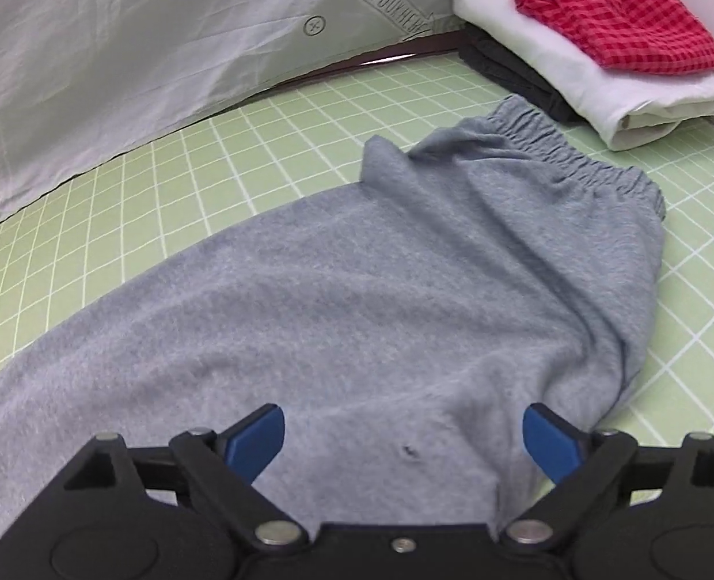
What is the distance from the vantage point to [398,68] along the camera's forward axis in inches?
21.14

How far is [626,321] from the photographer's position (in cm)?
18.9

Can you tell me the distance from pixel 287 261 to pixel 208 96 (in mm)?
326

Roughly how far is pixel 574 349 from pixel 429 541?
0.561 feet

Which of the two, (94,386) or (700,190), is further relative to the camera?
(700,190)

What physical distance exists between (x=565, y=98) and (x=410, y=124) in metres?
0.160

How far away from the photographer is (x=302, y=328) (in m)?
0.229

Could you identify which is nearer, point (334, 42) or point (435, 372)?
point (435, 372)

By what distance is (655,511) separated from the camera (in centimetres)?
4.8

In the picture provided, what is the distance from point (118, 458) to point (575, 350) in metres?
0.198

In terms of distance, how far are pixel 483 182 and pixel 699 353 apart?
7.36 inches

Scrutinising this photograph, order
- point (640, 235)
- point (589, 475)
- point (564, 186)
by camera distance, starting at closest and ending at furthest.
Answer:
point (589, 475), point (640, 235), point (564, 186)

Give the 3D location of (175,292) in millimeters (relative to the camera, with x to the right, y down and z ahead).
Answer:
(-118, 1, 263)

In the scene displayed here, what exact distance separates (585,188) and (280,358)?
23.2cm

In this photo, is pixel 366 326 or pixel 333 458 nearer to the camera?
pixel 333 458

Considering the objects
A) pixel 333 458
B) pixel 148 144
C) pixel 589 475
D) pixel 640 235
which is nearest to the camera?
pixel 589 475

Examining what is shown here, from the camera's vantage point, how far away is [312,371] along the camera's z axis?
0.692ft

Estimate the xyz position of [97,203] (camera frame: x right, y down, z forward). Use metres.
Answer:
(-0.272, -0.091, 0.383)

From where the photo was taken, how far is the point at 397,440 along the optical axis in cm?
17.2

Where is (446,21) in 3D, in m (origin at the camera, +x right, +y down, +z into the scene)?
(0.117, -0.390, 0.525)

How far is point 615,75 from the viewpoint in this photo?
0.315 m

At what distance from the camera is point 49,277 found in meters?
0.312

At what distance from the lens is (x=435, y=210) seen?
0.283m
